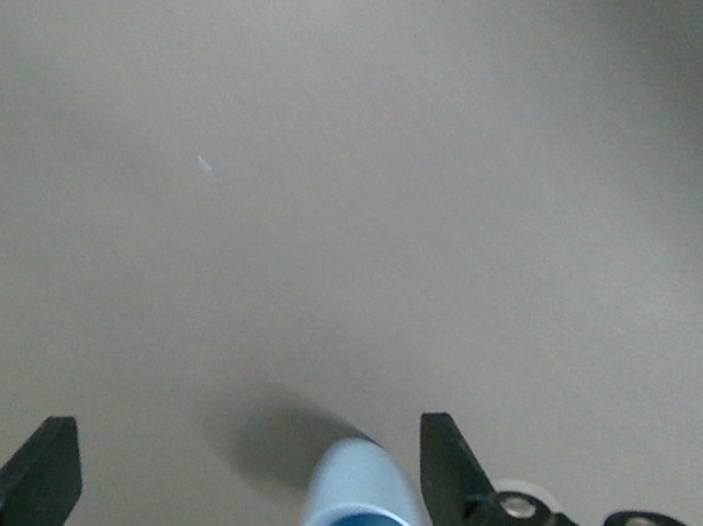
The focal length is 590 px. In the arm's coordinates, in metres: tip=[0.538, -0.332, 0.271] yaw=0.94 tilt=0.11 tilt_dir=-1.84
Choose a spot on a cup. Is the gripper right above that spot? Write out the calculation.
Cup: at (380, 505)
Where the gripper would land: (313, 270)
Offset right in the image ≈ 0.045 m
Offset up in the image ≈ -0.117 m
Image right, in the arm's axes = (cos(yaw), sin(yaw)) = (cos(0.94), sin(0.94)) = (0.590, 0.808)
Image up, in the arm's axes = (-sin(yaw), cos(yaw)) = (-0.808, 0.590)
Move = offset right · image right + offset up · image up = 0.045 · (0.590, 0.808) + (-0.117) · (-0.808, 0.590) = (0.121, -0.033) m
Goal = tip + move = (0.538, -0.332) + (0.121, -0.033) = (0.659, -0.365) m
Distance to move = √(0.121² + (-0.033)²) = 0.125 m
Lined up (within 0.02 m)? 0.125 ≥ 0.02, so no
